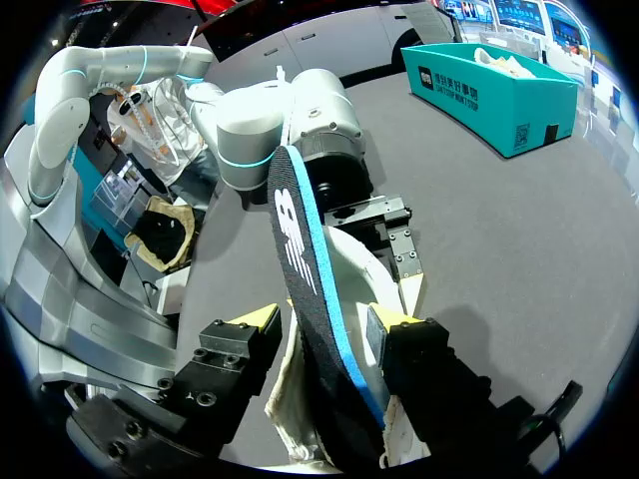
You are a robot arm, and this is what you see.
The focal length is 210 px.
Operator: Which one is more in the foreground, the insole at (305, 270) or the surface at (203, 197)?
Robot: the insole at (305, 270)
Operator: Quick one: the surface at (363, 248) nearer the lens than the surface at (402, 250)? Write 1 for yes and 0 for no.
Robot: 1
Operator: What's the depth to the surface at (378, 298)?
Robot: 12.8 centimetres
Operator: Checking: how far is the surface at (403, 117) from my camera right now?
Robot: 40.0 centimetres
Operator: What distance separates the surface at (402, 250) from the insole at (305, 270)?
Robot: 11.0 centimetres
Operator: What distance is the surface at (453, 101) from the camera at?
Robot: 30.3 centimetres
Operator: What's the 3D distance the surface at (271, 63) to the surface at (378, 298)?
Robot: 251.7 centimetres
